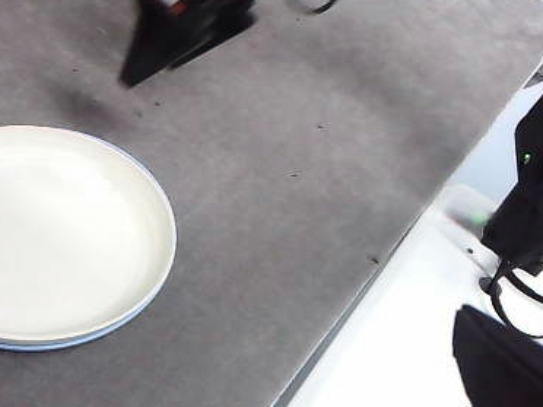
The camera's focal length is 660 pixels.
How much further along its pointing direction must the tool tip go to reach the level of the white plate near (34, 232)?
13.8 inches forward.
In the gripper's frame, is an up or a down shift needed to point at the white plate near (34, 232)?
Down.
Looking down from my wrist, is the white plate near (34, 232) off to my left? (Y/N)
Y.
